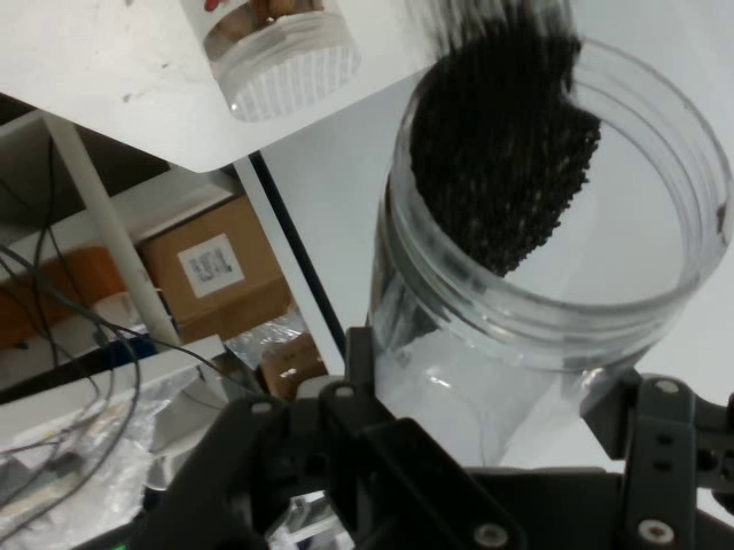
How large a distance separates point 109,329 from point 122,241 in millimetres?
155

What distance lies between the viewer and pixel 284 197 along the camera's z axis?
1.041 meters

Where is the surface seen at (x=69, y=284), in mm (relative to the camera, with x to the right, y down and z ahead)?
(-493, 18, 1157)

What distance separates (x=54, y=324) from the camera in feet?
3.948

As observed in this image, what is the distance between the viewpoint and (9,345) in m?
1.218

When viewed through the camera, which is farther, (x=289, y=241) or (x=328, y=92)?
(x=289, y=241)

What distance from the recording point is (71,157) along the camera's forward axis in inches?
44.92

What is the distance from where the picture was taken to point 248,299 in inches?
52.63

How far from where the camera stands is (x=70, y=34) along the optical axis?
1.373ft

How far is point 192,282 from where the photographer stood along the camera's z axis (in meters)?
1.330

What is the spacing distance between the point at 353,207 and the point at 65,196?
2.083 feet

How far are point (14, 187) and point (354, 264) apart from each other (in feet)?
2.342

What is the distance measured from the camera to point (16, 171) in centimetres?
127.0

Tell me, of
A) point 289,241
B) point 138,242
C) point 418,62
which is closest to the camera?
point 418,62

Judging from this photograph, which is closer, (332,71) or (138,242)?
(332,71)

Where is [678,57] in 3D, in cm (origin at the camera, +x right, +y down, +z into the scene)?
(41.1, -28.7, 92.8)

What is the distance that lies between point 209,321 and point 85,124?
2.775ft

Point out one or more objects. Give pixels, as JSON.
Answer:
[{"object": "jar", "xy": [552, 288]}]
